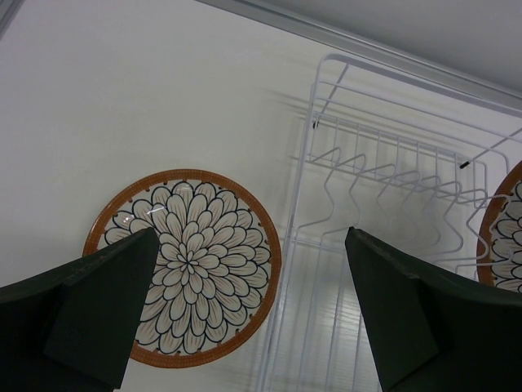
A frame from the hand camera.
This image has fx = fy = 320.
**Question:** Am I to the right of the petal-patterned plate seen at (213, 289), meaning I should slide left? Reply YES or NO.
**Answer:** YES

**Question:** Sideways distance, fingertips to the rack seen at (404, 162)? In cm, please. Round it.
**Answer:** 21 cm to the right

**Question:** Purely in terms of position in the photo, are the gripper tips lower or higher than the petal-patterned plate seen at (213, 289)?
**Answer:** higher

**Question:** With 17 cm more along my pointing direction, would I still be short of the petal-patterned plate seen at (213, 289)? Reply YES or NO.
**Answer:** NO

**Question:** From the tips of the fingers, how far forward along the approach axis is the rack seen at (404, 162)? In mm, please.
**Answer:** 251 mm

